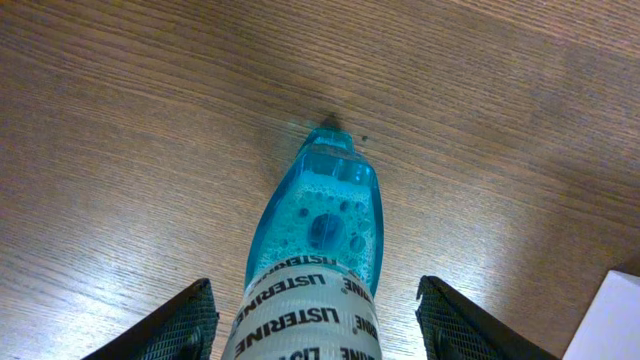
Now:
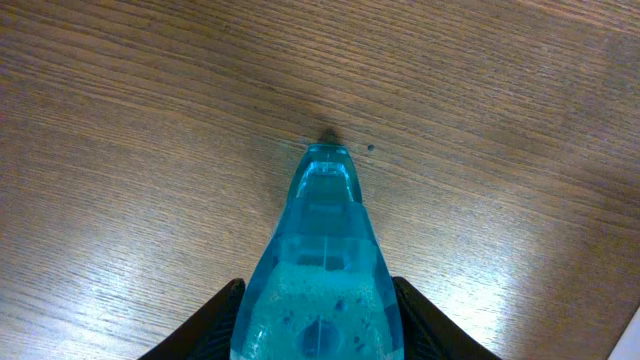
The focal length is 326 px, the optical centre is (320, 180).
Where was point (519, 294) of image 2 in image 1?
[496, 273]
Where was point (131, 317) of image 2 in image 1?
[145, 292]
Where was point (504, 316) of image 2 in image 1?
[483, 293]
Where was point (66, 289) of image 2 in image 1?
[87, 264]
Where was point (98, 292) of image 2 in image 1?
[116, 268]
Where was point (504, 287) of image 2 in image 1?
[483, 266]
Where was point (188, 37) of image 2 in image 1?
[208, 39]
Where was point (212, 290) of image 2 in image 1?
[220, 266]
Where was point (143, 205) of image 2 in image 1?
[161, 187]
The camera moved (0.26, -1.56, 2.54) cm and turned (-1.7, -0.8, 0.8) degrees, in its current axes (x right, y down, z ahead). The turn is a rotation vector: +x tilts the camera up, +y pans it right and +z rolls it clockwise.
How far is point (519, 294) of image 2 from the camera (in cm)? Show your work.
Match in image 1: (496, 273)
Lens distortion: small
Corrected for the turn = (496, 273) rotated by (1.7, 0.8, -0.8) degrees = (502, 261)
Shift in y = 261 - 294 = -33 px
Pixels from centre = 261 - 180 = 81 px
Depth = (focal length · move down - pixels from centre · move ahead) / shift = (326 · (-1.56) - 81 · 2.54) / (-33) = (-508.56 - 205.74) / (-33) = -714.3 / (-33) = 21.6 cm
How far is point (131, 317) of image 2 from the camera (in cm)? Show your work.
Match in image 1: (145, 292)
Lens distortion: small
Corrected for the turn = (145, 292) rotated by (1.7, 0.8, -0.8) degrees = (154, 283)
Shift in y = 283 - 317 = -34 px
Pixels from centre = 283 - 180 = 103 px
Depth = (focal length · move down - pixels from centre · move ahead) / shift = (326 · (-1.56) - 103 · 2.54) / (-34) = (-508.56 - 261.62) / (-34) = -770.18 / (-34) = 22.7 cm
